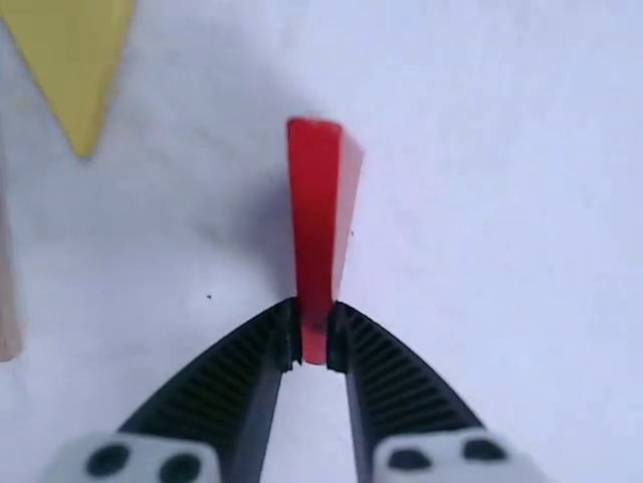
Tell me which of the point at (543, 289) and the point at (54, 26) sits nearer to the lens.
The point at (54, 26).
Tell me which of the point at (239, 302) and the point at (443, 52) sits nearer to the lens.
The point at (443, 52).
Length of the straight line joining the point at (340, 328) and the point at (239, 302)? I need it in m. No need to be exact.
Roughly 0.05 m.
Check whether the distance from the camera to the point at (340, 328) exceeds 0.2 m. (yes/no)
No.
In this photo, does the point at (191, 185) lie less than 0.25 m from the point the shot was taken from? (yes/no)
Yes.
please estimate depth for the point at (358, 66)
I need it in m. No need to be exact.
Roughly 0.13 m.
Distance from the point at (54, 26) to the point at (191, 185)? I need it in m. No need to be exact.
Roughly 0.05 m.
